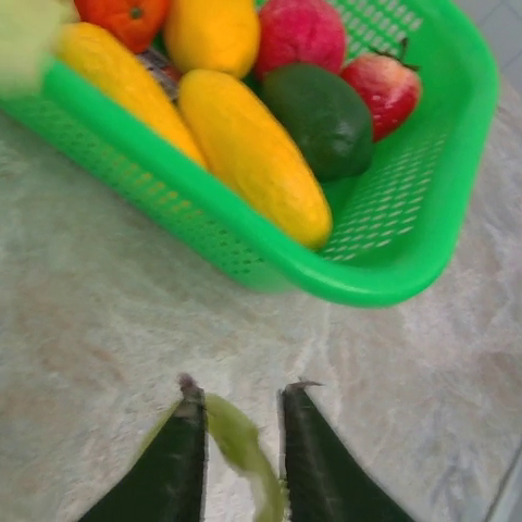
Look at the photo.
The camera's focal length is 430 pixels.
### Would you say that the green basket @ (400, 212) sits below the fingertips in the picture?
no

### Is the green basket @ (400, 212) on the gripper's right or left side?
right

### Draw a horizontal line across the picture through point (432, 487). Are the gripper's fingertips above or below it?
above

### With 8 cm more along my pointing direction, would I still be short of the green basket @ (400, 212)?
yes

